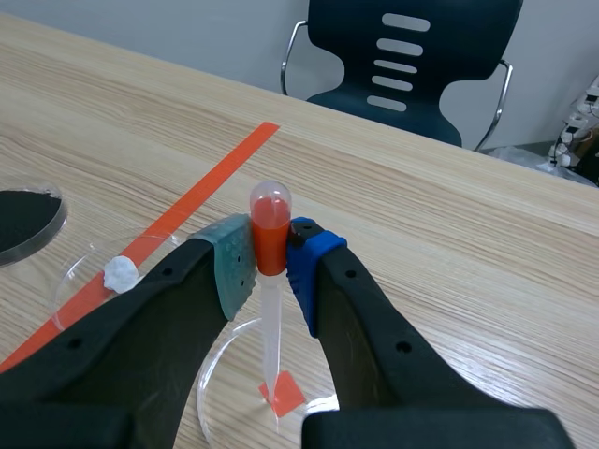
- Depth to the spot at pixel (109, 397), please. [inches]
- 2.3 in.
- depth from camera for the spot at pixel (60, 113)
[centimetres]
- 38.8 cm.
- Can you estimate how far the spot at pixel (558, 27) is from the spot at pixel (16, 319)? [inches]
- 61.6 in.
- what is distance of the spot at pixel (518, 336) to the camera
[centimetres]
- 24.0 cm.
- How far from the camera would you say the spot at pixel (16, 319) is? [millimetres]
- 228 mm.
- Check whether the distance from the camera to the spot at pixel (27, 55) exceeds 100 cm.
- No.
